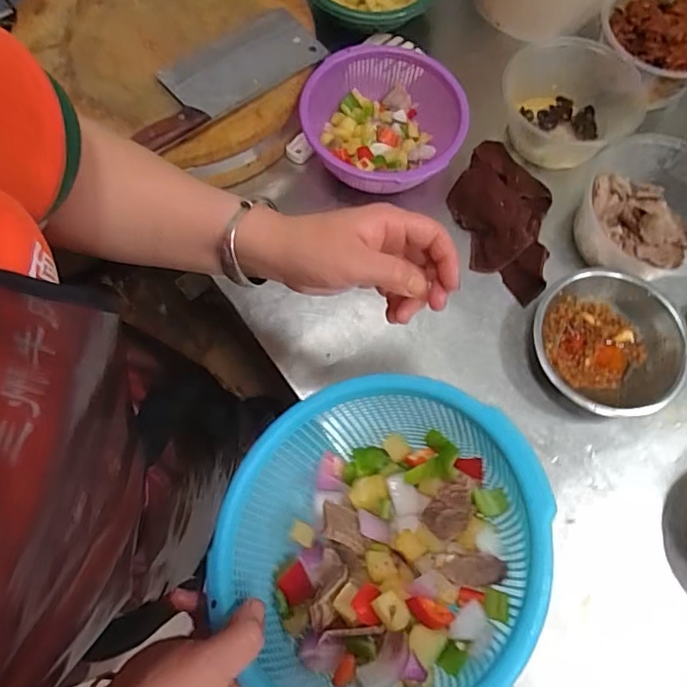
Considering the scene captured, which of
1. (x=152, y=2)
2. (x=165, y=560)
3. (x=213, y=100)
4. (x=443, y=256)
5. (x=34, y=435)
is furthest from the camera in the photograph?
(x=152, y=2)

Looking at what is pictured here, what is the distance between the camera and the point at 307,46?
682 millimetres

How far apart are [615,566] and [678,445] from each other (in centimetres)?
15.6

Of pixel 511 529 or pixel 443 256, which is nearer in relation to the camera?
pixel 511 529

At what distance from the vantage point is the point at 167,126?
621 mm

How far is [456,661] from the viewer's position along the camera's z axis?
29.2cm

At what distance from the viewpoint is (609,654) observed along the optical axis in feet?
1.69

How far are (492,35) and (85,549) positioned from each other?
2.700 ft

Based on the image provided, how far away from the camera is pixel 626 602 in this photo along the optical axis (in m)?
0.53

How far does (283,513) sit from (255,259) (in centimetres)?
17.8

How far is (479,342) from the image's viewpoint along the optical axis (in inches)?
24.97

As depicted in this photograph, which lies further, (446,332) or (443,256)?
(446,332)

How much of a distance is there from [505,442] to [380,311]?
356mm

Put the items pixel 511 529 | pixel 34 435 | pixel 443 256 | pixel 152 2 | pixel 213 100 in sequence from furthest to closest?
pixel 152 2 → pixel 213 100 → pixel 443 256 → pixel 511 529 → pixel 34 435

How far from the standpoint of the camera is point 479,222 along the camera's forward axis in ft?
2.15

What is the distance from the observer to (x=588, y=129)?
2.414ft

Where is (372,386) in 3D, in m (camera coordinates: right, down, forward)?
(0.018, 0.027, 0.342)

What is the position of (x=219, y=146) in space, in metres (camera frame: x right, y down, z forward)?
(-0.145, -0.229, 0.629)

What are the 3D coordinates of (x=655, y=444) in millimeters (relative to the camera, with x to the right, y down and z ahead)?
(343, 112, 593)

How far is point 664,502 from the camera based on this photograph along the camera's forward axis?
22.47 inches

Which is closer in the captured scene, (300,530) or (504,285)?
(300,530)

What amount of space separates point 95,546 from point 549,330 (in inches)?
20.10

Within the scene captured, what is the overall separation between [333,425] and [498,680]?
7.24 inches
